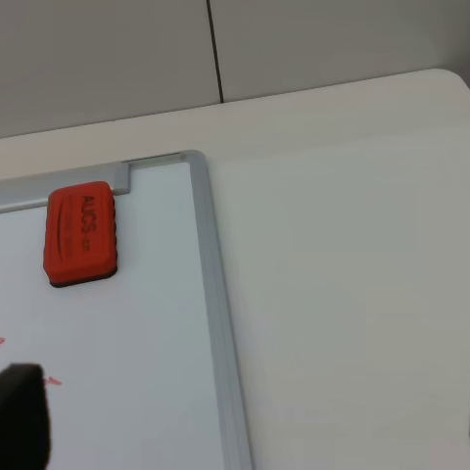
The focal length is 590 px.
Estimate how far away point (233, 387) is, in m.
0.413
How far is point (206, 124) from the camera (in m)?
0.630
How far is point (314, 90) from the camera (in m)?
0.655
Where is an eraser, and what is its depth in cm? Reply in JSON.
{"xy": [81, 233], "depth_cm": 50.9}
